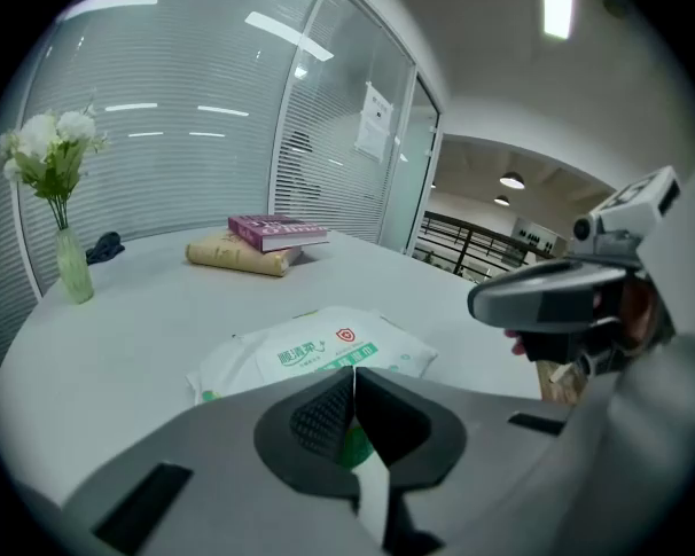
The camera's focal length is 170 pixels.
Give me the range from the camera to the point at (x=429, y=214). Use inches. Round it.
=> 103 in
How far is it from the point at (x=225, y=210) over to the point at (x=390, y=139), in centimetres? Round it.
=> 139 cm
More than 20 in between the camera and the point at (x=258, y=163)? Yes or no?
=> yes
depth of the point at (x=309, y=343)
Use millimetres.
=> 126 mm
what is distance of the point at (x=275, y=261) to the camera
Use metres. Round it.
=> 0.29 m
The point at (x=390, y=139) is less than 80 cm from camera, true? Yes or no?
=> no
